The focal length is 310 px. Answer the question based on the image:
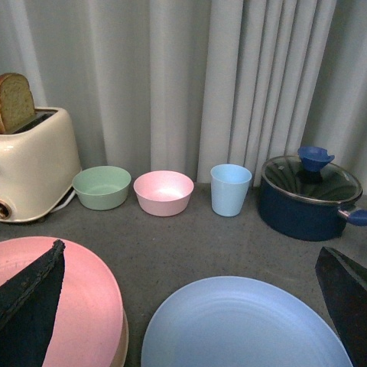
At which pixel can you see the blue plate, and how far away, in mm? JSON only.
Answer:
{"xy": [247, 329], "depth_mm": 377}

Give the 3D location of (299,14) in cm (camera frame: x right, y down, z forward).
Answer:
(18.8, -27.3, 50.6)

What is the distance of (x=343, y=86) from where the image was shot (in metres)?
0.58

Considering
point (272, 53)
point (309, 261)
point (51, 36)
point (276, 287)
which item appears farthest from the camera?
point (51, 36)

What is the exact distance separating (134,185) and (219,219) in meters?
0.18

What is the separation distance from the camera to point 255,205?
619 mm

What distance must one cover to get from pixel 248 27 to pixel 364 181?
1.349 ft

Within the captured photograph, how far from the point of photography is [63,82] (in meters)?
0.62

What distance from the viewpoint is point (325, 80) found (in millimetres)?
589

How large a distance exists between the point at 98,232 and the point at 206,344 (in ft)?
0.88

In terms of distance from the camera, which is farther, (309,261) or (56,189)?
(56,189)

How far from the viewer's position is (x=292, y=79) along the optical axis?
0.56 m

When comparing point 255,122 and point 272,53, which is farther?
point 255,122

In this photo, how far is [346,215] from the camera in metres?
0.49

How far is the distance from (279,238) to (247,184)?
108 mm

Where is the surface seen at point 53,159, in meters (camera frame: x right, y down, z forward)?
(-0.241, -0.045, 0.548)

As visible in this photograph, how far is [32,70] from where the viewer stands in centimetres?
58.8

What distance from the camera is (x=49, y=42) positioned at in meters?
0.57
